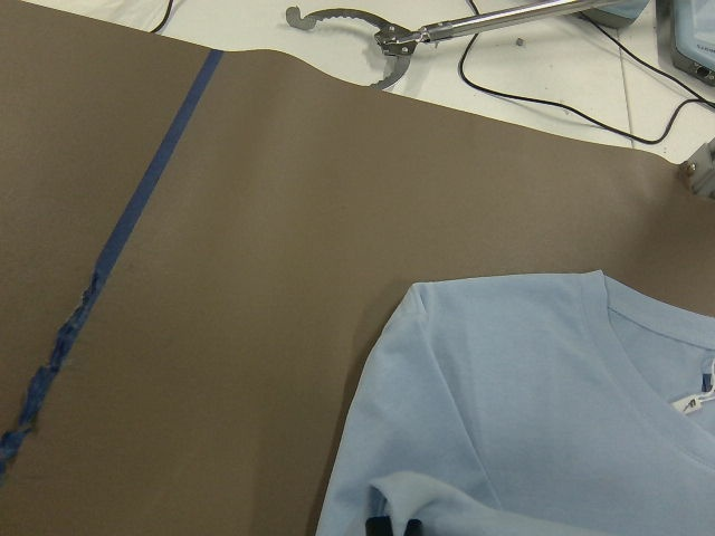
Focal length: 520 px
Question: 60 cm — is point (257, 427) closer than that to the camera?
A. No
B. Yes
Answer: B

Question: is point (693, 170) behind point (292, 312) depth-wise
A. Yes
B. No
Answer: A

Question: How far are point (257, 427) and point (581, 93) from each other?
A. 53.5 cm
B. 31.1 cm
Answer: A

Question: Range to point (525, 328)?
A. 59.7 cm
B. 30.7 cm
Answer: B

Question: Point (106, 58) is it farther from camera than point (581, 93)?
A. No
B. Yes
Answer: A

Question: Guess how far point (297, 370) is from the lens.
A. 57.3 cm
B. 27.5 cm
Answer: B

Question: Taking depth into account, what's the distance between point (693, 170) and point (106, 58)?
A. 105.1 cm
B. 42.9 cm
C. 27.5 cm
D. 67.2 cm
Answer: B

